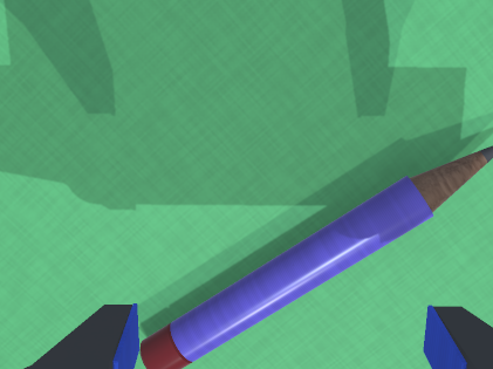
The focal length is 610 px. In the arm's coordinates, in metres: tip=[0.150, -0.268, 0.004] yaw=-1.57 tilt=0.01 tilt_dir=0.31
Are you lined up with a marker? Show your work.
Marker: at (308, 265)
Spot straight below the gripper: (272, 246)
Offset right in the picture: about 0.010 m
Offset up in the picture: about 0.001 m
Picture right, in the arm's axes = (cos(yaw), sin(yaw)) = (cos(-1.57), sin(-1.57)) = (0.001, -1.000)
Picture up, in the arm's axes = (-sin(yaw), cos(yaw)) = (1.000, 0.001)
Move = offset right * picture right + offset up * picture up = 0.010 * (0.001, -1.000) + 0.001 * (1.000, 0.001) = (0.001, -0.010) m
Goal = tip + move = (0.150, -0.268) + (0.001, -0.010) = (0.151, -0.278) m
Distance to move = sqrt(0.001^2 + (-0.010)^2) = 0.010 m
Lined up (within 0.02 m)? 0.010 < 0.02, so yes
